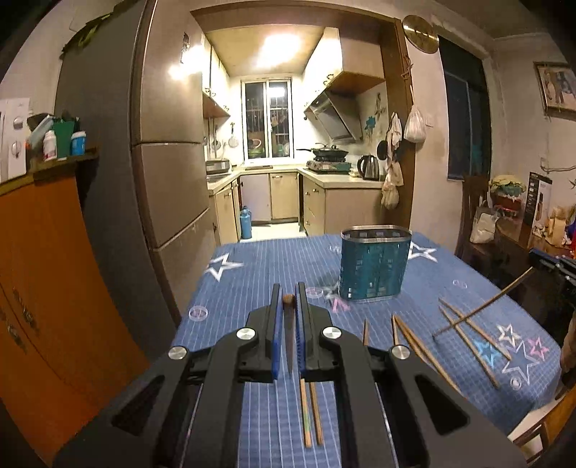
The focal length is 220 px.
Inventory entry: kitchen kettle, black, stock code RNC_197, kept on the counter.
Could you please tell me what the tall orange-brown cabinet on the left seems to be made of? It seems to be made of wood.
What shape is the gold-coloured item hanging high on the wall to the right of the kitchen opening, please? Round, like a disc
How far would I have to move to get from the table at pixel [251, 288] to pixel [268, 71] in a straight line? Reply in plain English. Around 11.1 feet, point to point.
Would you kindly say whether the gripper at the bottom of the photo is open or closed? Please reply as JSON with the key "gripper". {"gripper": "open"}
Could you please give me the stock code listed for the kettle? RNC_197
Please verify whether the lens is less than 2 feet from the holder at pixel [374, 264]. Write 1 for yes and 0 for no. 1
